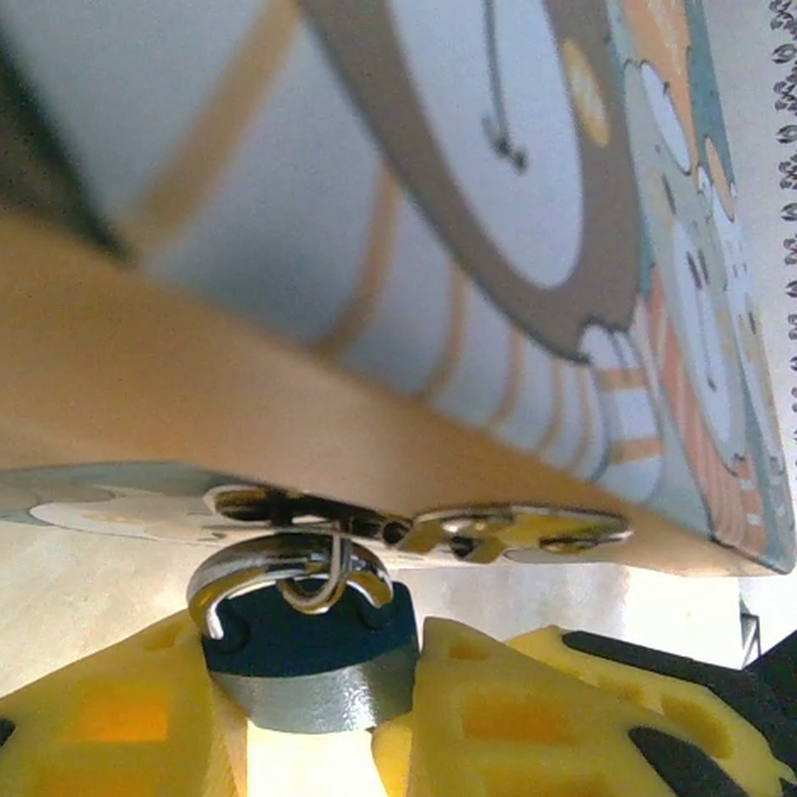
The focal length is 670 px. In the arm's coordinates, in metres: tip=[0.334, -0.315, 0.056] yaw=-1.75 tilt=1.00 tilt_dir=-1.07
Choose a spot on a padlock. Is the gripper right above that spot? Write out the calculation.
Padlock: at (300, 640)
Going straight down, the gripper lands at: (149, 616)
Offset right in the picture ≈ -0.014 m, after correcting for the viewing angle (in raw pixels, the point is right of the landing spot)
Offset up in the picture ≈ 0.006 m, after correcting for the viewing angle (in raw pixels, the point is below the landing spot)
Picture right, in the arm's axes = (cos(yaw), sin(yaw)) = (cos(-1.75), sin(-1.75)) = (-0.178, -0.984)
Picture up, in the arm's axes = (-sin(yaw), cos(yaw)) = (0.984, -0.178)
Move = offset right × picture right + offset up × picture up = -0.014 × (-0.178, -0.984) + 0.006 × (0.984, -0.178) = (0.008, 0.013) m
New position = tip + move = (0.334, -0.315) + (0.008, 0.013) = (0.342, -0.302) m
Distance to move = √(0.008² + 0.013²) = 0.015 m
Lined up (within 0.02 m)? 0.015 < 0.02, so yes
